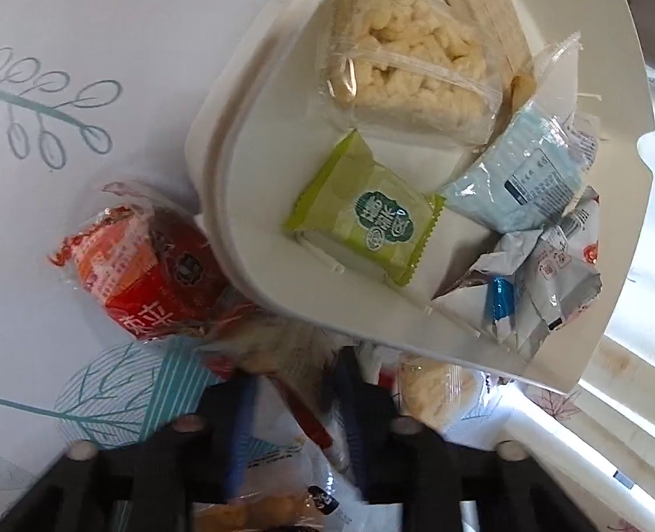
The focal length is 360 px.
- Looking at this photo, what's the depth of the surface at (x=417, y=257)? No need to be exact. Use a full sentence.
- The camera's distance to the surface at (x=417, y=257) comes out to 18 cm.
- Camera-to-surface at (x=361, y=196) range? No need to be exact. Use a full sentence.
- Looking through the camera, the surface at (x=361, y=196) is about 14 cm away.
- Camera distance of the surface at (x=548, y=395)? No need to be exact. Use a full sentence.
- From the lens, the surface at (x=548, y=395) is about 39 cm away.
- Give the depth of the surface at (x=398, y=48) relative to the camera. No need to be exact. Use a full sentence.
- The distance from the camera to the surface at (x=398, y=48) is 12 cm.
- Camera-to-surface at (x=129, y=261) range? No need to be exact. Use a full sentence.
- The surface at (x=129, y=261) sits 10 cm from the camera.
